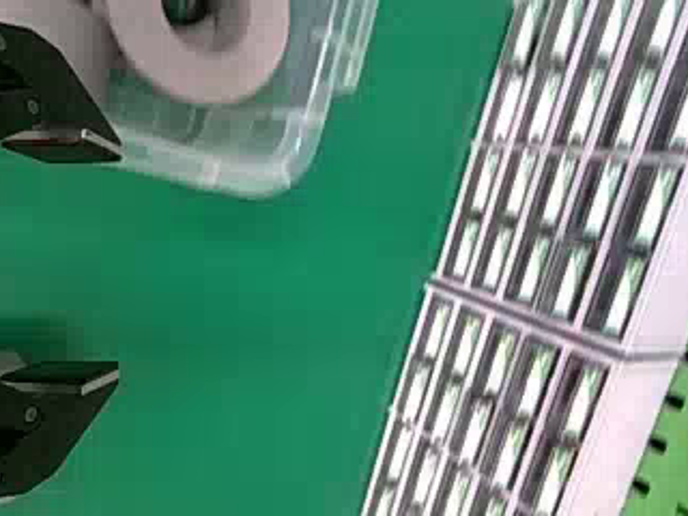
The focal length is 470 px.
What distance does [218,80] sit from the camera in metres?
0.250

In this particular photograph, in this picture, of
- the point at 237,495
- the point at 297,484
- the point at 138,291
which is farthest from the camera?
the point at 297,484

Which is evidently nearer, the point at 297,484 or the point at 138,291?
the point at 138,291

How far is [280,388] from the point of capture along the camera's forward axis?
471mm

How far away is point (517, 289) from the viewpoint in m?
0.480

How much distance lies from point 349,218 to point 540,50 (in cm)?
26.5

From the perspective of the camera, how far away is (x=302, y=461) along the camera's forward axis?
51.7cm

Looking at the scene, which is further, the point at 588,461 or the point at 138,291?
the point at 588,461

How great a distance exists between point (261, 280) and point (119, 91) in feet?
0.648

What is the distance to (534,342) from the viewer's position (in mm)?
456

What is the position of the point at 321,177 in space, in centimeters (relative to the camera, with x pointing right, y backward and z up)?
(-2.2, -43.5, 7.5)

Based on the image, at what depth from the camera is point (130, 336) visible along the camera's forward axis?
0.363 metres

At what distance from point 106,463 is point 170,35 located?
0.341 meters

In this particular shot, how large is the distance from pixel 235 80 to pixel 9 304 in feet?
0.727

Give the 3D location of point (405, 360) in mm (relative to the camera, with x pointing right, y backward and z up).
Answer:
(75, -576, -126)

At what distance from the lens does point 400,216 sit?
51.3 centimetres

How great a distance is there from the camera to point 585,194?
0.441 metres

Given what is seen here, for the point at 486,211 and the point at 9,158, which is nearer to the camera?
the point at 9,158

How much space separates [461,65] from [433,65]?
0.142 ft

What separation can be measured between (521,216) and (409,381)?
0.755 feet

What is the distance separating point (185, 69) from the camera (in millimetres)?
239

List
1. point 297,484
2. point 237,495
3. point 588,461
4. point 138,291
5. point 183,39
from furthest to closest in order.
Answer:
point 297,484
point 237,495
point 588,461
point 138,291
point 183,39

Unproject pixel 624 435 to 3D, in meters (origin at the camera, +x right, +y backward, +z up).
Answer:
(0.271, -0.459, -0.172)
